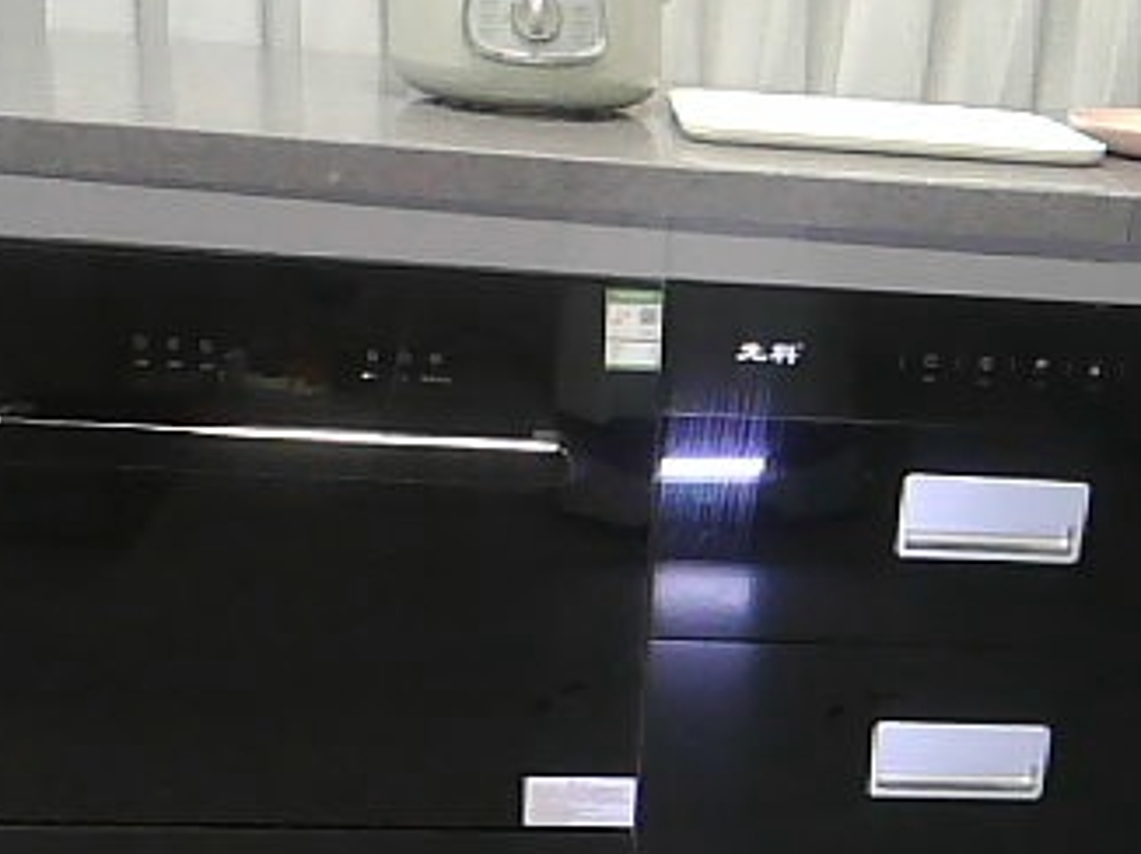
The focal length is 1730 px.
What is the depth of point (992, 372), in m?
1.45
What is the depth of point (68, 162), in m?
1.29
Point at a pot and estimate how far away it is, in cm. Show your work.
Pixel: (502, 19)
Endpoints: (386, 16), (659, 30)
Apparent size = √((659 − 386)² + (30 − 16)²) = 273 px
Physical size ≈ 23.7 cm
Distance = focal length × physical size ÷ apparent size = 1730 × 23.7 ÷ 273 = 150.2 cm
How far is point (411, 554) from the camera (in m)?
1.45
